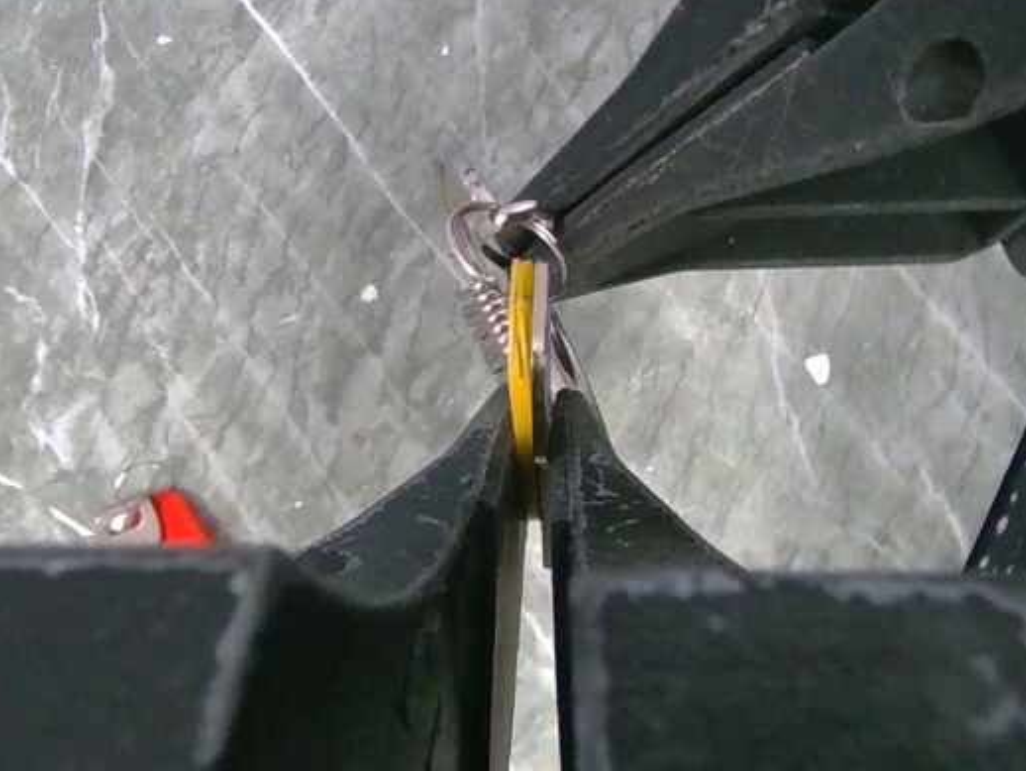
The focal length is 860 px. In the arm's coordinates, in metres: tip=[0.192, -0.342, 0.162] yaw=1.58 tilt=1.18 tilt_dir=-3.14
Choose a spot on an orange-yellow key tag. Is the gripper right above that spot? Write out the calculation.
Orange-yellow key tag: pixel (523, 339)
Where the gripper would land: (543, 401)
Offset right in the image ≈ -0.002 m
Offset up in the image ≈ 0.001 m
Image right, in the arm's axes = (cos(yaw), sin(yaw)) = (cos(1.58), sin(1.58)) = (-0.009, 1.000)
Image up, in the arm's axes = (-sin(yaw), cos(yaw)) = (-1.000, -0.009)
Move = offset right * image right + offset up * image up = -0.002 * (-0.009, 1.000) + 0.001 * (-1.000, -0.009) = (-0.001, -0.002) m
Goal = tip + move = (0.192, -0.342) + (-0.001, -0.002) = (0.191, -0.344) m
Length of the move = sqrt((-0.001)^2 + (-0.002)^2) = 0.002 m
Lined up (within 0.02 m)? 0.002 < 0.02, so yes
